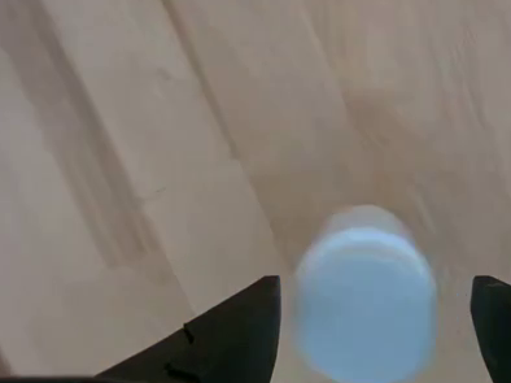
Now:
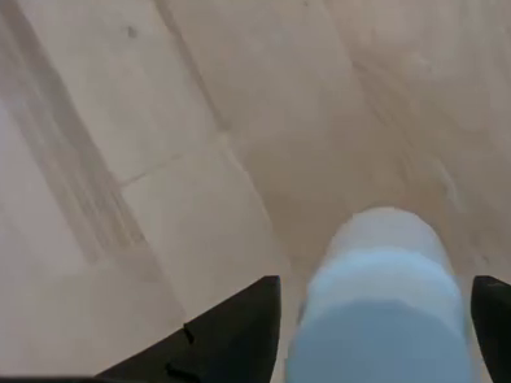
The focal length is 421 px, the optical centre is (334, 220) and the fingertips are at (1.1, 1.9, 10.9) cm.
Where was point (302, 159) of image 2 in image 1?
[303, 184]
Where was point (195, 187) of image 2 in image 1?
[209, 204]
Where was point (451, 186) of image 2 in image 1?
[426, 213]
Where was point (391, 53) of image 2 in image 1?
[380, 104]
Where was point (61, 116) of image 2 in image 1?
[93, 140]
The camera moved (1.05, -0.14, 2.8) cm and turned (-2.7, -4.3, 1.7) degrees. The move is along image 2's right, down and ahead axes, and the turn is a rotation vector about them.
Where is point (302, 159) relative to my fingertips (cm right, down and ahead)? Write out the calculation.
Same point in image 1: (303, 184)
Lens distortion: small
With the camera's turn undone = (303, 184) rotated by (2.7, 4.3, -1.7) degrees = (333, 165)
Shift in x = 333 − 302 = 31 px
Pixels from centre = 333 − 334 = -1 px
Depth = (focal length × move right − pixels from centre × move ahead) ÷ shift = (421 × 1.05 − (-1) × 2.8) ÷ 31 = (442.05 − (-2.8)) ÷ 31 = 444.85 ÷ 31 = 14.4 cm
Right of the camera = (x − centre x) × depth ÷ focal length = (302 − 334) × 14.4 ÷ 421 = -1.1 cm
Down from the camera = (y − centre y) × depth ÷ focal length = (159 − 220) × 14.4 ÷ 421 = -2.1 cm
From the fingertips = (right, down, depth) − fingertips = (-1.1, -2.1, 14.4) − (1.1, 1.9, 10.9) = (-2.2, -4.0, 3.5) cm
If I closed now, would that point be between the fingertips? no
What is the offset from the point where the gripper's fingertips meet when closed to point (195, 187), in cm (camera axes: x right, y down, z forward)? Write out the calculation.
Same point in image 1: (209, 204)
Lens distortion: small
With the camera's turn undone = (209, 204) rotated by (2.7, 4.3, -1.7) degrees = (242, 188)
Shift in x = 242 − 195 = 47 px
Pixels from centre = 242 − 334 = -92 px
Depth = (focal length × move right − pixels from centre × move ahead) ÷ shift = (421 × 1.05 − (-92) × 2.8) ÷ 47 = (442.05 − (-257.6)) ÷ 47 = 699.65 ÷ 47 = 14.9 cm
Right of the camera = (x − centre x) × depth ÷ focal length = (195 − 334) × 14.9 ÷ 421 = -4.9 cm
Down from the camera = (y − centre y) × depth ÷ focal length = (187 − 220) × 14.9 ÷ 421 = -1.2 cm
From the fingertips = (right, down, depth) − fingertips = (-4.9, -1.2, 14.9) − (1.1, 1.9, 10.9) = (-6.0, -3.1, 4.0) cm
If I closed now, would that point be between the fingertips? no
